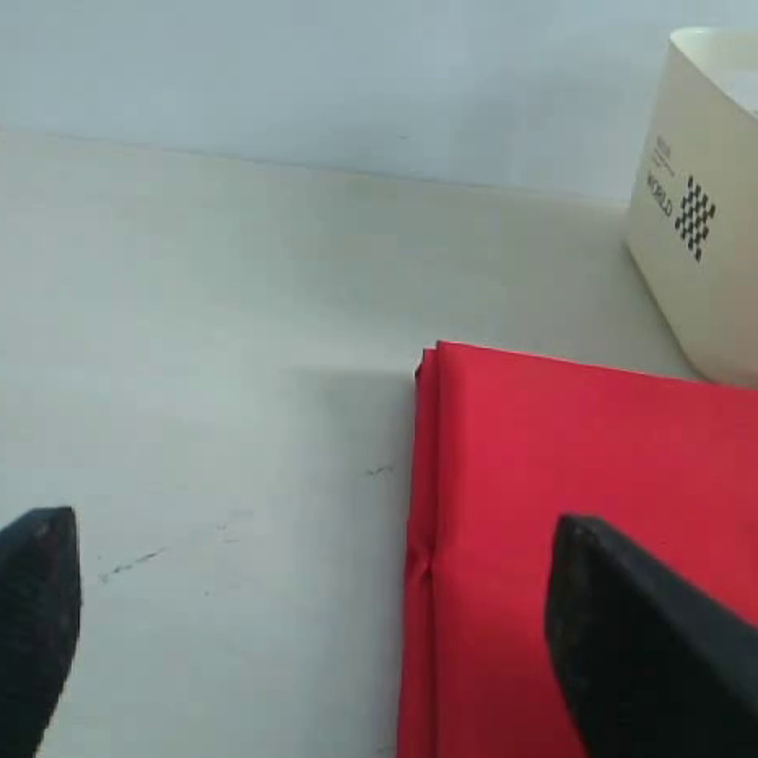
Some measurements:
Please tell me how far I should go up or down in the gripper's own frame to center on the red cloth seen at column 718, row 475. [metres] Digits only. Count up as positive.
-0.104
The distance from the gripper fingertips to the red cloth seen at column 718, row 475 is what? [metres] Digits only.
0.298
